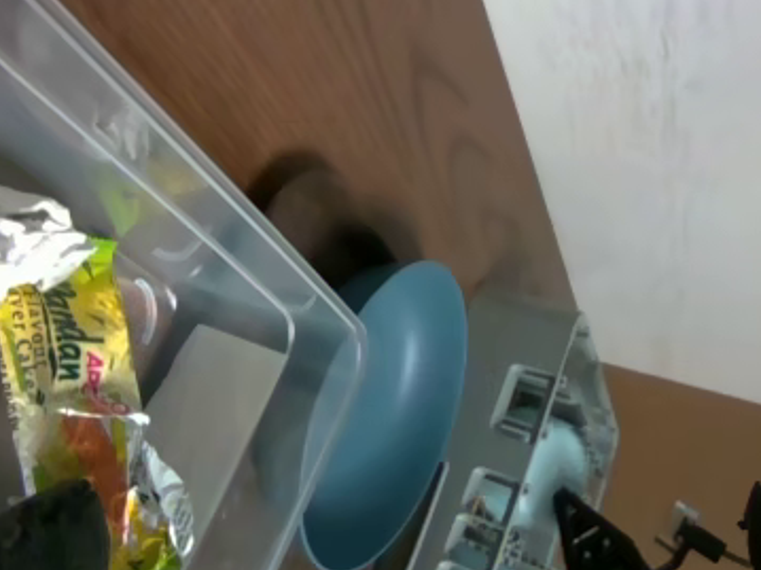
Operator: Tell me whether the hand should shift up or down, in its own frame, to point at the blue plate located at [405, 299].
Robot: down
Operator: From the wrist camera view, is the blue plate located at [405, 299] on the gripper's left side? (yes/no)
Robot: yes
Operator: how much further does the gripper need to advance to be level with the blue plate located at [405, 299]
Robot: about 34.8 centimeters
